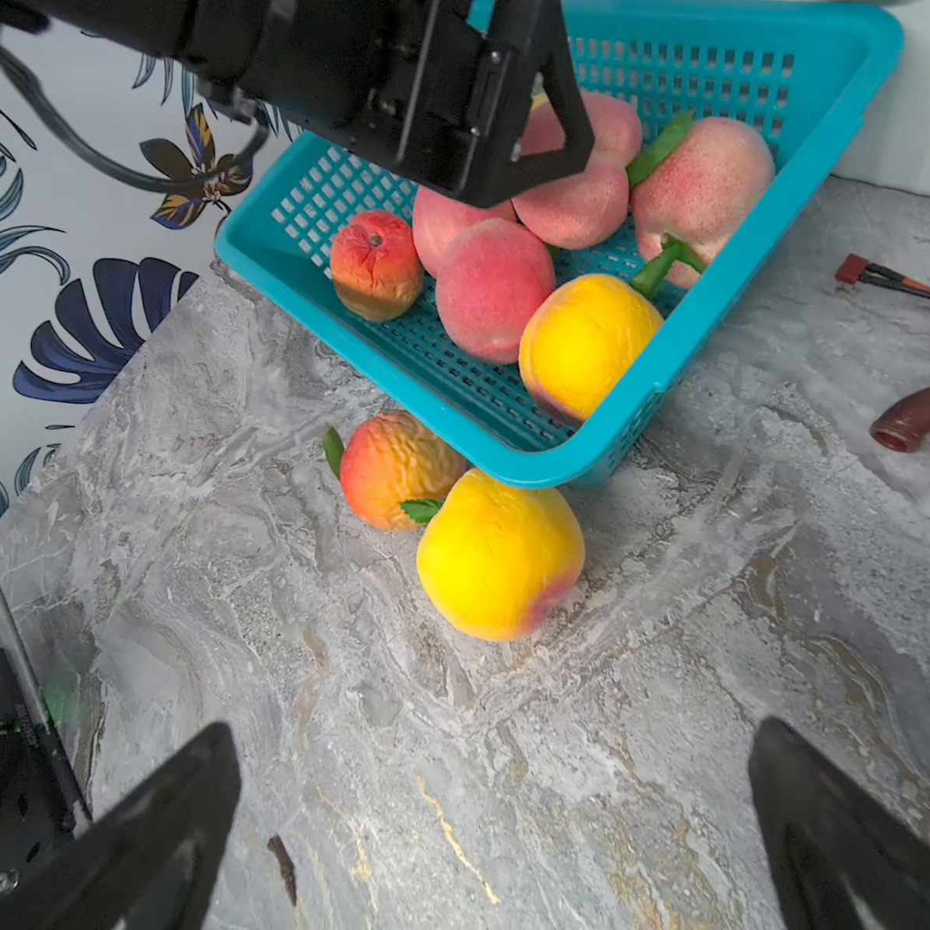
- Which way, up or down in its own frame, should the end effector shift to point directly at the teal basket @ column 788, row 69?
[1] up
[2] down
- 1
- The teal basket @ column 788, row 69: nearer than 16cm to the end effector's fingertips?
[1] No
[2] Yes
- 1
